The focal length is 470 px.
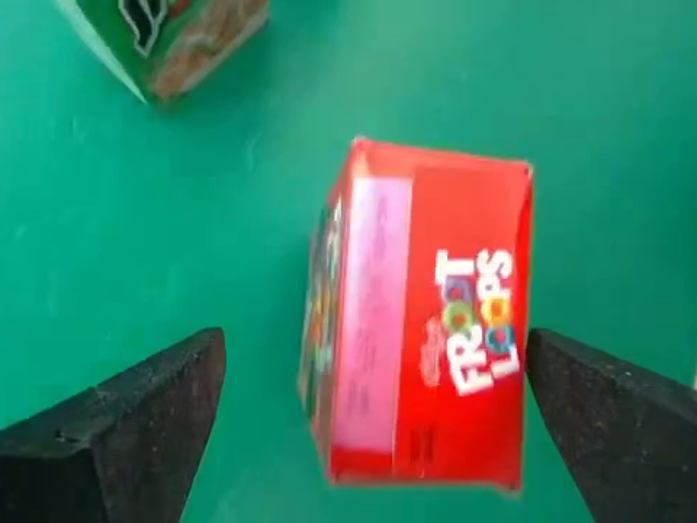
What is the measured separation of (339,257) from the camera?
0.333 ft

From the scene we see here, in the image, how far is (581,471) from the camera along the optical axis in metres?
0.088

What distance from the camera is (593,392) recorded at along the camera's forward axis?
0.084 meters

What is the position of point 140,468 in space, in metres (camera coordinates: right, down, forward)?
(-0.031, 0.031, 0.069)

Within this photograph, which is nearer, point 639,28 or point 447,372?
point 447,372

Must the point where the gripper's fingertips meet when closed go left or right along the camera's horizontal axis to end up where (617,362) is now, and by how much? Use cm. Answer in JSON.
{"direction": "right", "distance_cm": 4.2}

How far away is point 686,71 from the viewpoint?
261 millimetres

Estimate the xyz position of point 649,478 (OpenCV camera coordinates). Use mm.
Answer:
(46, 33, 72)

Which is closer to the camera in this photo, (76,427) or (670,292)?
(76,427)

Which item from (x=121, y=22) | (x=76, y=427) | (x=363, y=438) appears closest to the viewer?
(x=76, y=427)

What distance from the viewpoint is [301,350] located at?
212mm

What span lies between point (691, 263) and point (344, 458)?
0.798 ft

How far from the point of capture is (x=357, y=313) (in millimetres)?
96

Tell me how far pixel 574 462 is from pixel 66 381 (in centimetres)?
19.5

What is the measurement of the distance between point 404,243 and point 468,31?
19.1cm

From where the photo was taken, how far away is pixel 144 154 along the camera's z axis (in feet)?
0.690

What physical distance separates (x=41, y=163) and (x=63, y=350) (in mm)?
83

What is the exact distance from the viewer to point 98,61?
21.1 cm

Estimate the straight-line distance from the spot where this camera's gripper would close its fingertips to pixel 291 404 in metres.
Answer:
0.114

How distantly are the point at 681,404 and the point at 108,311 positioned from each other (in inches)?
7.96

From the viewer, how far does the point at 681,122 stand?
0.257 meters

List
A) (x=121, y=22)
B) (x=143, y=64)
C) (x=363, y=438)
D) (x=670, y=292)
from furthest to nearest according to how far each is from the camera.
1. (x=670, y=292)
2. (x=143, y=64)
3. (x=121, y=22)
4. (x=363, y=438)

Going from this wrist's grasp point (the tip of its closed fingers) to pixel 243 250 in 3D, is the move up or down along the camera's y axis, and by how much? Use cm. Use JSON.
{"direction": "up", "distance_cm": 2.5}

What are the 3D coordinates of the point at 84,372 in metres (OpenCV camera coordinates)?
(-0.113, 0.048, 0.197)

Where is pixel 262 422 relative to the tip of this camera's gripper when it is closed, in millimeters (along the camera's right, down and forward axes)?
(-46, 51, 97)
